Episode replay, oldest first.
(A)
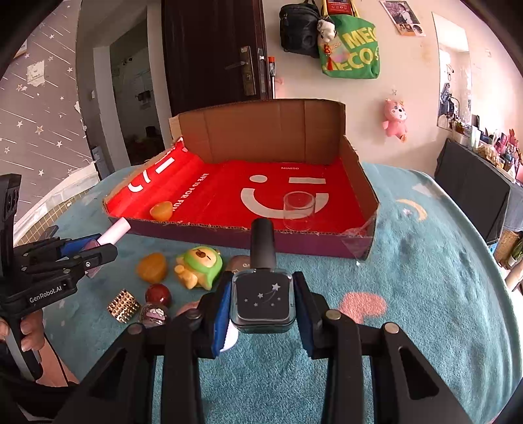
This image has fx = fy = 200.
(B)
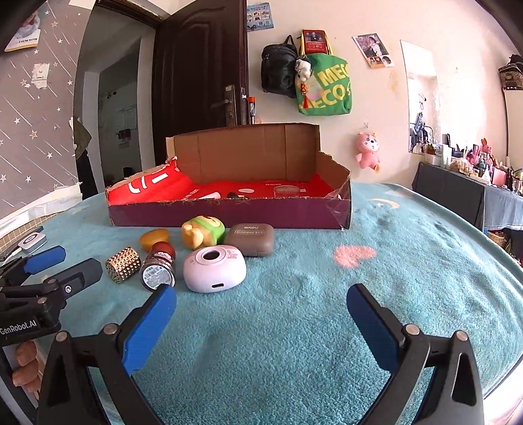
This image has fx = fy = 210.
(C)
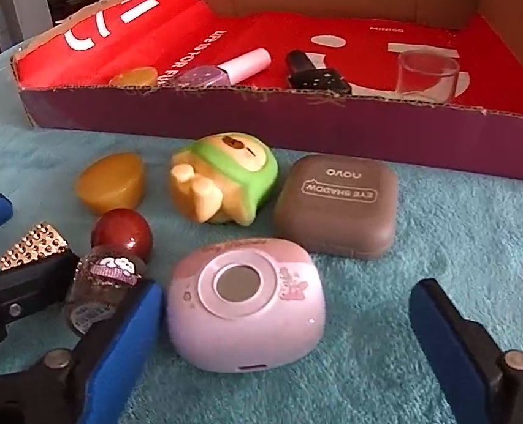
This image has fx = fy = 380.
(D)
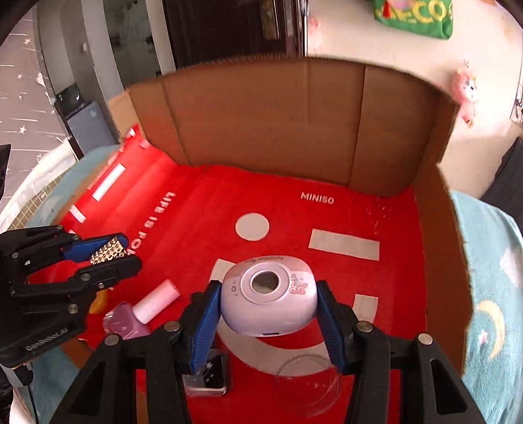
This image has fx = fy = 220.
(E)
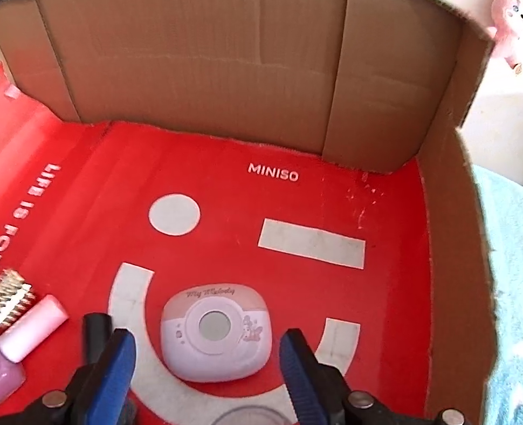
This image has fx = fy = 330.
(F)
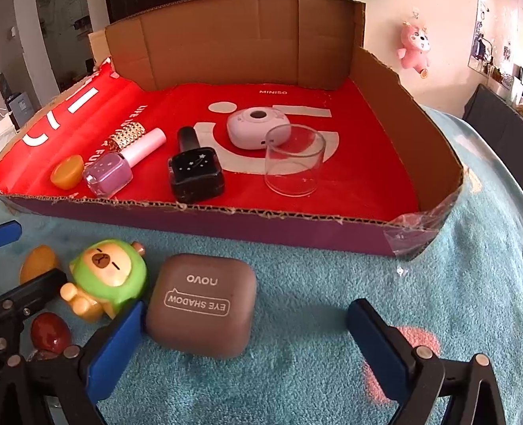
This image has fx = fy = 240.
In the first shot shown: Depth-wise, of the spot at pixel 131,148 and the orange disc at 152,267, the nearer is the orange disc at 152,267.
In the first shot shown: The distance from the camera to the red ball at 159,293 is 15.8 centimeters.
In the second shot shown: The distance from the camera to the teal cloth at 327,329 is 10.8 centimeters.
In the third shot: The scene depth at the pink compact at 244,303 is 10.7 centimeters.
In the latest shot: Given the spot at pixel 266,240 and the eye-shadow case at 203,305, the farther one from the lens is the spot at pixel 266,240.
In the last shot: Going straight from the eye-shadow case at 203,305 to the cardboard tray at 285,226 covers 5.0 centimeters.
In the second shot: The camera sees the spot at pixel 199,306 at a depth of 13.3 centimeters.
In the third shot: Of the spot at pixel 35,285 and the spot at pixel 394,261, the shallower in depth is the spot at pixel 35,285.
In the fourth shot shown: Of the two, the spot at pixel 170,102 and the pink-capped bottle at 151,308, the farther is the spot at pixel 170,102.
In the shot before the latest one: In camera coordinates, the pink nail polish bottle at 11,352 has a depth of 12.1 centimeters.
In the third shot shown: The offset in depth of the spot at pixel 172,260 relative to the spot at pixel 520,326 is 4.3 centimeters.
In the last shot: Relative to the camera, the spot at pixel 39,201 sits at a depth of 11.7 centimeters.
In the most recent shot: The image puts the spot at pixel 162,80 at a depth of 30.3 centimeters.
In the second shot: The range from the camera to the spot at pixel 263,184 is 46.9 centimeters.
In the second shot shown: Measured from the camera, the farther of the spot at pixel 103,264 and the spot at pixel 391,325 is the spot at pixel 103,264.
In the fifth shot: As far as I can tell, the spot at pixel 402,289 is 17.0 centimeters from the camera.
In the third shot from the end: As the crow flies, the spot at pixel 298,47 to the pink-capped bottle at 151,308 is 81.4 centimeters.
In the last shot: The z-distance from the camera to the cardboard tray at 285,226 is 10.5 centimeters.
